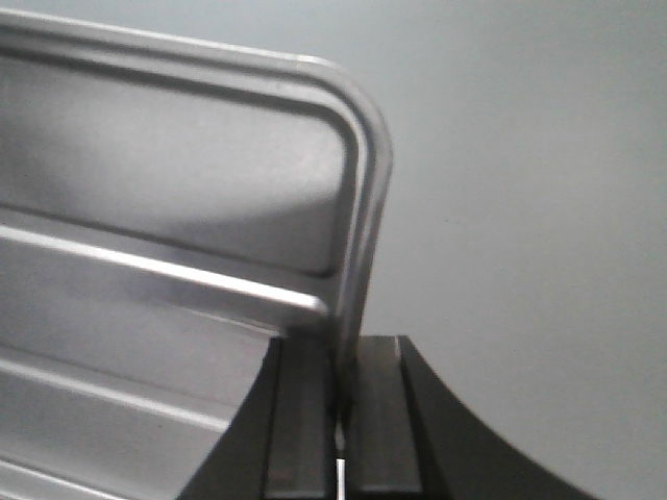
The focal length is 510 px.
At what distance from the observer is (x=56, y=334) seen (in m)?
0.145

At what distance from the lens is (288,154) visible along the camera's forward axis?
0.114 meters

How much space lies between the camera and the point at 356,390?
94 millimetres

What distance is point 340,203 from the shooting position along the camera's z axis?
0.115 metres

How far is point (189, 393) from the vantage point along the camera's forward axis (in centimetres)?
14.3

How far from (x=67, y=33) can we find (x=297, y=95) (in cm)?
5.4

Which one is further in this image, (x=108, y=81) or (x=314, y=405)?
(x=108, y=81)

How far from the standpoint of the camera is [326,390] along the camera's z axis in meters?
0.093

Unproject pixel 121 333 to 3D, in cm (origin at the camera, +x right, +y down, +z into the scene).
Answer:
(-5.6, 2.7, 13.9)

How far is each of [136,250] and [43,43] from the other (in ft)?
0.170

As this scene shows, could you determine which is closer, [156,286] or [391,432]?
[391,432]

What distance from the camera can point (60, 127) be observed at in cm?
12.8

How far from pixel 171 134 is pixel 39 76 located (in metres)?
0.035

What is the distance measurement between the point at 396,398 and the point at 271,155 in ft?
0.190

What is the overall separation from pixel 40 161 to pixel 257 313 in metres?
0.067

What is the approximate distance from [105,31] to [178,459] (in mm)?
117

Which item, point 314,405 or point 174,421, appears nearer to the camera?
point 314,405

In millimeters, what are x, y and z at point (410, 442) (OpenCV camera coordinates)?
(12, 33, 81)

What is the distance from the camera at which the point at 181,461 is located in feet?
0.496

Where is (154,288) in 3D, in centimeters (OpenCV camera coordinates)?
(-4.5, 1.4, 13.1)

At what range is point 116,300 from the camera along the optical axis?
5.33 inches
